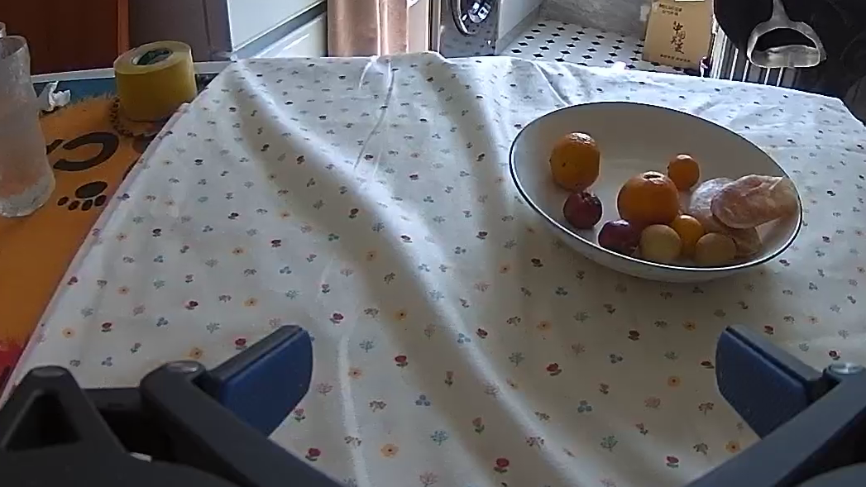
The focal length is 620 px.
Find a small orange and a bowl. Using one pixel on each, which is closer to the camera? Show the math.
Small orange: pixel (576, 157), depth ≈ 43.0 cm
Bowl: pixel (636, 138), depth ≈ 49.1 cm
Depths: 43.0 < 49.1
Closer to the camera: small orange
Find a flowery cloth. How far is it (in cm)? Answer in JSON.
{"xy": [342, 198], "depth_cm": 40.6}
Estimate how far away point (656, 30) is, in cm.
259.2
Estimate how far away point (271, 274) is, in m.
0.351
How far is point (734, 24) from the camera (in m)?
1.310
